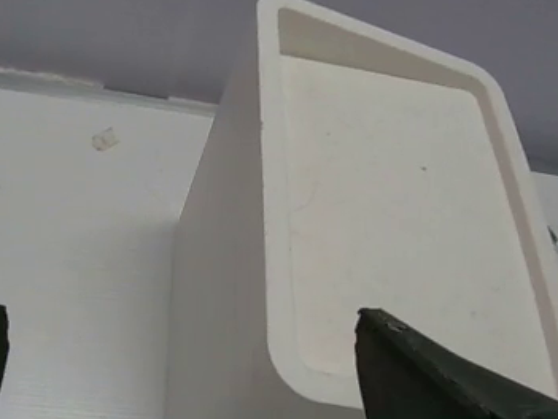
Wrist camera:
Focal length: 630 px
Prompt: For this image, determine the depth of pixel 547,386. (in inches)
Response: It's roughly 13.8 in from the lens.

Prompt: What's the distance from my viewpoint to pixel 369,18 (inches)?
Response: Somewhere near 25.9 in.

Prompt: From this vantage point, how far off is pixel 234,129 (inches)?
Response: It's 15.8 in away.

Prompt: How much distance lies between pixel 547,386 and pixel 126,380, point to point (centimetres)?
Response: roughly 32.4 cm

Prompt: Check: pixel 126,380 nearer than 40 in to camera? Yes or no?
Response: yes

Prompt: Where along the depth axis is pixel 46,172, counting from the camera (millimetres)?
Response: I'd say 602 mm.

